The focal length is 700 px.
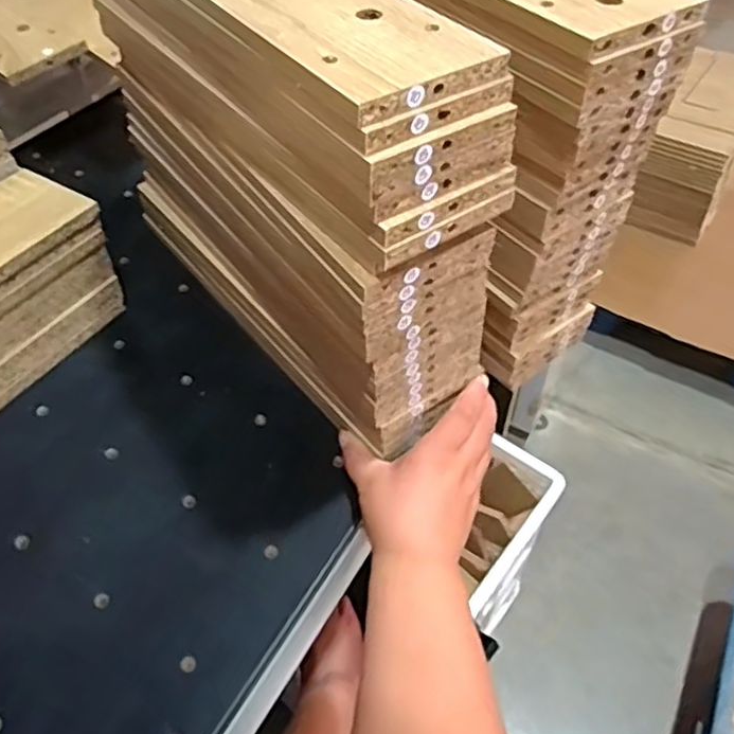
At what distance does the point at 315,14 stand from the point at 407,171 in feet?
0.363

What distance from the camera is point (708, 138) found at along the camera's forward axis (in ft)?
5.356

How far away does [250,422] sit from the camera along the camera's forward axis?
0.547 meters

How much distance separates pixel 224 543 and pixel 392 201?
0.275 meters

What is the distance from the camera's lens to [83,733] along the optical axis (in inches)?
16.12

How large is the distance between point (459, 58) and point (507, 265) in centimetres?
18.7

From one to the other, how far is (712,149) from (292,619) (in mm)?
1594

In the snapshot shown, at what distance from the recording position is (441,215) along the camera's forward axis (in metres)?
0.355

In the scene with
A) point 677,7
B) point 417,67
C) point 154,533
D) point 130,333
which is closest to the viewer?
point 417,67

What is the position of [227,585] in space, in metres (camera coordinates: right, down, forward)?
(-0.092, 0.141, 0.468)

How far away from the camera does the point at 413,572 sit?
0.425 meters

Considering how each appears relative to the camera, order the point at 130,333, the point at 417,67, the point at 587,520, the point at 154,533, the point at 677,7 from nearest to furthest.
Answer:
the point at 417,67 → the point at 677,7 → the point at 154,533 → the point at 130,333 → the point at 587,520

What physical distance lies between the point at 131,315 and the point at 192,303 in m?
0.054

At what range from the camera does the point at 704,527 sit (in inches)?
58.70

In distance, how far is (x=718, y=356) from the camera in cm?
169.1

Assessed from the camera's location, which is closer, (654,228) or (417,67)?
(417,67)

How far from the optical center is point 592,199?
45.3cm

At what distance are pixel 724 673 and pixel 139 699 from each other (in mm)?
1028

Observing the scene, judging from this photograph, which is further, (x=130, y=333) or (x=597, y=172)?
(x=130, y=333)

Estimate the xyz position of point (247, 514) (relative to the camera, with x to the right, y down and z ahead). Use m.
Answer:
(-0.085, 0.102, 0.500)

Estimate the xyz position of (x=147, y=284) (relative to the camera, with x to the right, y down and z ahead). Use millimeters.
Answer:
(-205, -79, 641)

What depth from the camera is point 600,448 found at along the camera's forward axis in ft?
5.050

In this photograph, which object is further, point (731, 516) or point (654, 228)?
point (654, 228)
